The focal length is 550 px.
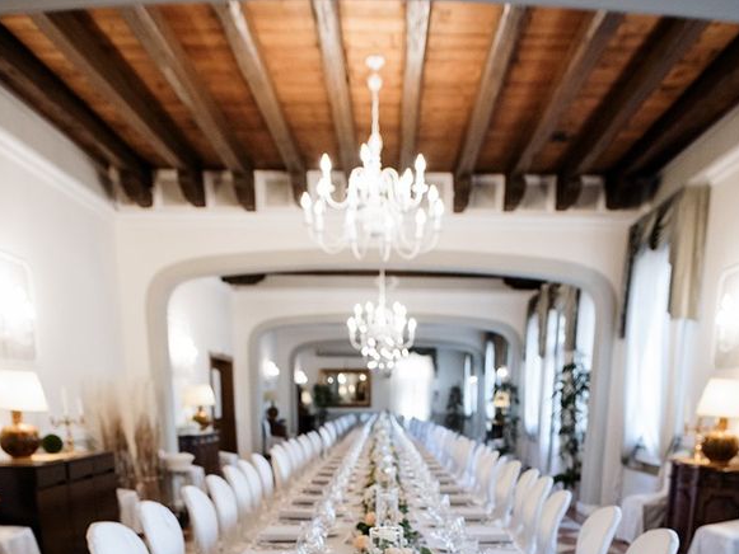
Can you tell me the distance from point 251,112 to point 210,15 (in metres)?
1.37

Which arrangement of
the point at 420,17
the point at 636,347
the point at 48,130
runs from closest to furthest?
the point at 420,17, the point at 48,130, the point at 636,347

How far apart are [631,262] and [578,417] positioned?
2.61 metres

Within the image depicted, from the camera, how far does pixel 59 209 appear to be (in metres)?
5.05

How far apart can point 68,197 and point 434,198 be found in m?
3.59

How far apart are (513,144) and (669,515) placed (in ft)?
11.4

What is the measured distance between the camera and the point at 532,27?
327 cm

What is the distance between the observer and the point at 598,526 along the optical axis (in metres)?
2.56

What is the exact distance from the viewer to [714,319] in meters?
4.59

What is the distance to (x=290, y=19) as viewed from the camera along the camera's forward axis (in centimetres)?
326

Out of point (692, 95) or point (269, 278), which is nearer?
point (692, 95)

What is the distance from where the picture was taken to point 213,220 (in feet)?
20.7

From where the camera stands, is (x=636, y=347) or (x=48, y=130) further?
(x=636, y=347)

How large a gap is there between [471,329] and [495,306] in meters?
4.41

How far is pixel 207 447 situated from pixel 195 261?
2.68 metres

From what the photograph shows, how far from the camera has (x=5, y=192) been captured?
4.27m

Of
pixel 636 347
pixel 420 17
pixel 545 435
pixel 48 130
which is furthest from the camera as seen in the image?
pixel 545 435

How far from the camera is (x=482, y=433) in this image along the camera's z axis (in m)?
14.4

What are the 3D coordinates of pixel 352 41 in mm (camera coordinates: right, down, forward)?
(-104, -1489, 3477)

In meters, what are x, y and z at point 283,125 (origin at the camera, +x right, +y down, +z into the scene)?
(-0.71, -1.25, 4.55)

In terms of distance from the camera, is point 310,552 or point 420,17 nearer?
point 310,552

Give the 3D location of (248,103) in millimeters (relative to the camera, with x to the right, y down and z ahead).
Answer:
(-964, -1386, 4409)

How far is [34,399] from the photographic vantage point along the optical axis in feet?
12.4
